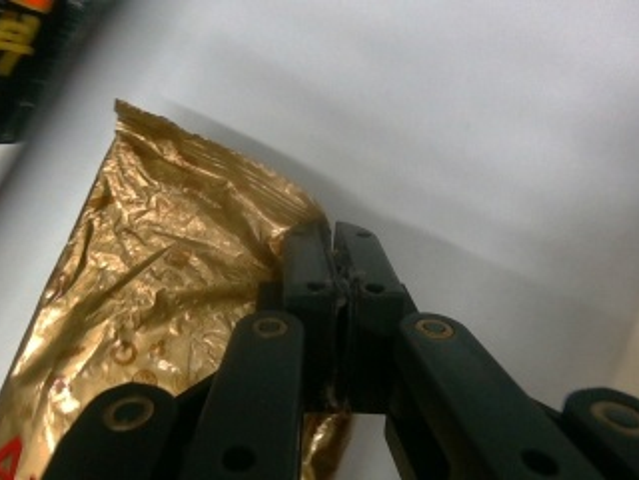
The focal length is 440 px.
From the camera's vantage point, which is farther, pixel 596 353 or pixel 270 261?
pixel 596 353

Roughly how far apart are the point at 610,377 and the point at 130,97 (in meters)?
0.165

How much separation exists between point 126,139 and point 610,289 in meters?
0.135

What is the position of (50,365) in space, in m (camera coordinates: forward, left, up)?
(0.086, 0.056, -0.026)

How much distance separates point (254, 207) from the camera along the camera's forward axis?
98mm

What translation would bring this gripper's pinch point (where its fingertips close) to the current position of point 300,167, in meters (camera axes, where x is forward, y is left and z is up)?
(0.021, 0.005, 0.029)

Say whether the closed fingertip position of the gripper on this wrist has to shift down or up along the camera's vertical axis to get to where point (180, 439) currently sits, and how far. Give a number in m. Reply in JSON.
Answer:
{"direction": "down", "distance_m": 0.020}

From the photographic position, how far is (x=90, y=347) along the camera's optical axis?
0.285 ft

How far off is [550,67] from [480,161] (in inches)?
1.45

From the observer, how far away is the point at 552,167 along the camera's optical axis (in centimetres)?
13.4

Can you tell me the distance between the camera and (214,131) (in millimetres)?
135

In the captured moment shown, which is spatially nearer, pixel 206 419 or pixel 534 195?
pixel 206 419

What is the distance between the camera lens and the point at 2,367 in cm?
12.6

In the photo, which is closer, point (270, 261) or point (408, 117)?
point (270, 261)

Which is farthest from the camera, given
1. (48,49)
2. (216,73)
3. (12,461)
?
(216,73)

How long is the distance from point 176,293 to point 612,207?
0.406 ft

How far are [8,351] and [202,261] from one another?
0.083 metres

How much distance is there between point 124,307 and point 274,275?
0.033 meters

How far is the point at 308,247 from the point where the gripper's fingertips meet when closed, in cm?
2.1

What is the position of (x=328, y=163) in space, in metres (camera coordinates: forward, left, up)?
(0.134, -0.002, 0.024)

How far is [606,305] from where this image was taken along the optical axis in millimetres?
129

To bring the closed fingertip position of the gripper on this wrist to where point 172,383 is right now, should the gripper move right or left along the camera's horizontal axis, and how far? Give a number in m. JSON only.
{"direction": "left", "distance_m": 0.029}

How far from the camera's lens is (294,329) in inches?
2.80

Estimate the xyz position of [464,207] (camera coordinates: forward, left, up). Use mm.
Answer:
(132, -42, 10)

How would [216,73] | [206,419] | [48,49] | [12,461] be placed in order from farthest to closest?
1. [216,73]
2. [48,49]
3. [12,461]
4. [206,419]

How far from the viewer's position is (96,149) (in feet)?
0.441

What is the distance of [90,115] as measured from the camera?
5.35 inches
